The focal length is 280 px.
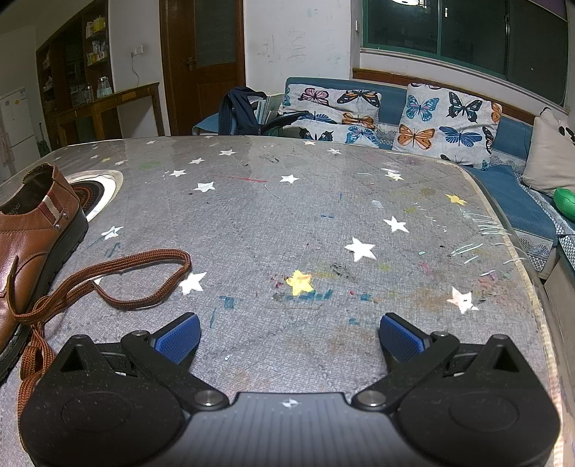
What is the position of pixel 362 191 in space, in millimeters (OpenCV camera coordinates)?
(86, -49, 306)

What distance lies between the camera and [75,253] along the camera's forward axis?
0.715ft

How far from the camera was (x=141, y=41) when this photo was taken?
1.92m

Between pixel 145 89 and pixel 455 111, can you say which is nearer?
pixel 455 111

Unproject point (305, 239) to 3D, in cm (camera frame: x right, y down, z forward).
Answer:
(1.5, 0.5, 23.1)

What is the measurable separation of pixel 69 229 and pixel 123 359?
0.725 ft

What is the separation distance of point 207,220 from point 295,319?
14.3cm

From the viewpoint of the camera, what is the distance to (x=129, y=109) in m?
2.40

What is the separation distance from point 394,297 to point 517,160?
6.141 feet

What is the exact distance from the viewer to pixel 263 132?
4.060 ft

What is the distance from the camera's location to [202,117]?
2.47 m

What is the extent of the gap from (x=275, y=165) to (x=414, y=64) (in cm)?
230.6

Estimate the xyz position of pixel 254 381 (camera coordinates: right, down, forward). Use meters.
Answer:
(-0.017, 0.077, 0.128)

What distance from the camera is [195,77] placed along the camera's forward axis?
228.1 cm

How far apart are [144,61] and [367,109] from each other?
84.61 inches

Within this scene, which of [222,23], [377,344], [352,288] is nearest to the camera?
[377,344]

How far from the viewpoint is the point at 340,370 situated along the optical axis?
133 millimetres

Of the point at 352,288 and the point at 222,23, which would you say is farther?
the point at 222,23

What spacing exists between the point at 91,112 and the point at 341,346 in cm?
236.2

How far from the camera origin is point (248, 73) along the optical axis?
1886 millimetres

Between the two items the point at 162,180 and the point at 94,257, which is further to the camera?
the point at 162,180

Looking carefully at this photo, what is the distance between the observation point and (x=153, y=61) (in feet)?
6.63

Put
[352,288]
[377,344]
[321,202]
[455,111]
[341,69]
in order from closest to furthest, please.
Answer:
1. [377,344]
2. [352,288]
3. [321,202]
4. [455,111]
5. [341,69]
